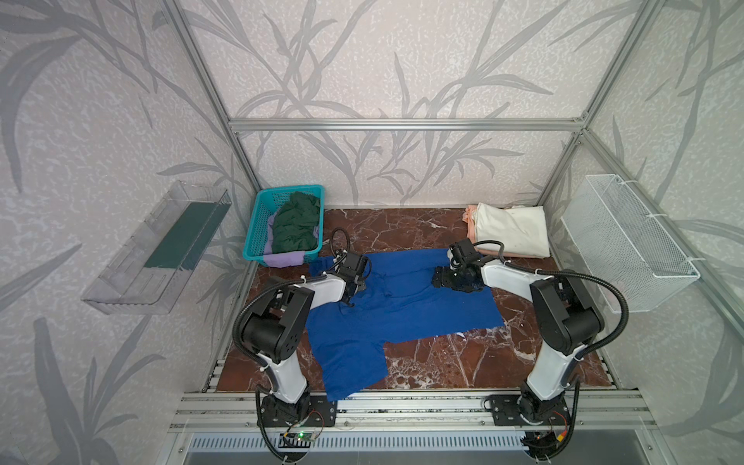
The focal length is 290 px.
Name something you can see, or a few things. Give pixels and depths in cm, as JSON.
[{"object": "green circuit board", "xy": [289, 440], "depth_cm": 73.7}, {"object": "dark green t shirt", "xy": [295, 223], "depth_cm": 108.7}, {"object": "teal plastic laundry basket", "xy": [266, 200], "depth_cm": 117.7}, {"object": "horizontal aluminium frame bar", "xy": [553, 124], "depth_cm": 96.6}, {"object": "purple t shirt", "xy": [280, 260], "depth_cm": 94.3}]
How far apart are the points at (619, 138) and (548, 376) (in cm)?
73.1
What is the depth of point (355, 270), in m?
0.799
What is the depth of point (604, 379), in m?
0.810
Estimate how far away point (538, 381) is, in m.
0.630
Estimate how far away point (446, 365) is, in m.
0.831
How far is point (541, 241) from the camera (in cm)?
108.1
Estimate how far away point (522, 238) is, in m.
1.078
